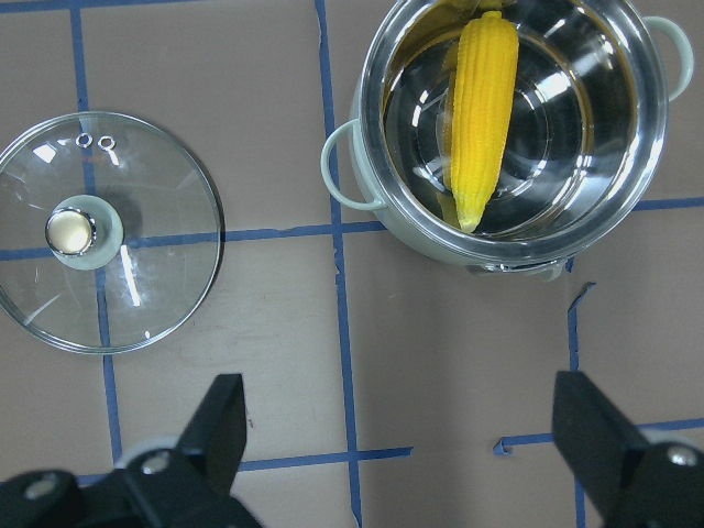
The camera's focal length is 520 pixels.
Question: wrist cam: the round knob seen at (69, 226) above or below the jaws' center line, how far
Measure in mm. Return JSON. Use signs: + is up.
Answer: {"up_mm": 10}

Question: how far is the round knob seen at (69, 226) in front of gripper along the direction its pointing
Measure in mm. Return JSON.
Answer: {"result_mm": 287}

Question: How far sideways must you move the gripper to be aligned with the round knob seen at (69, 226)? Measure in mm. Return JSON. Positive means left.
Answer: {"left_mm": 270}

